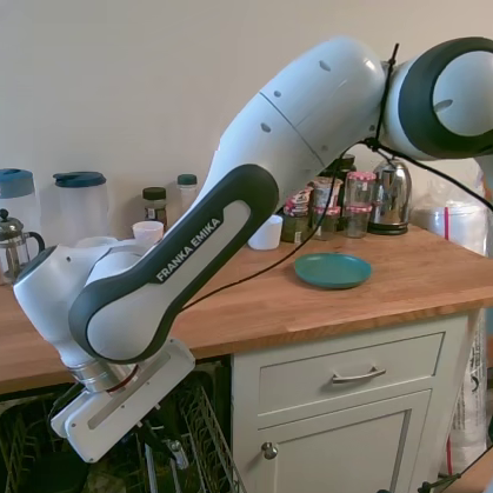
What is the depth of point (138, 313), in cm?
45.5
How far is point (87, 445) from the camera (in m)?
0.597
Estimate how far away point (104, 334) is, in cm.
45.4
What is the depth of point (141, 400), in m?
0.635
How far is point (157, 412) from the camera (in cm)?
65.9
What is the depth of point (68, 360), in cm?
57.3
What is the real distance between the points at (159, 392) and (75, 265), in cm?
21.9
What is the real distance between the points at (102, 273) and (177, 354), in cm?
20.9
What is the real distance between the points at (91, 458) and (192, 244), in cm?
33.6
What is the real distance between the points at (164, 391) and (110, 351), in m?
0.212
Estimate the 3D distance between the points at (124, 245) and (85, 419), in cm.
22.8
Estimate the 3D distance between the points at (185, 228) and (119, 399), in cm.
28.8
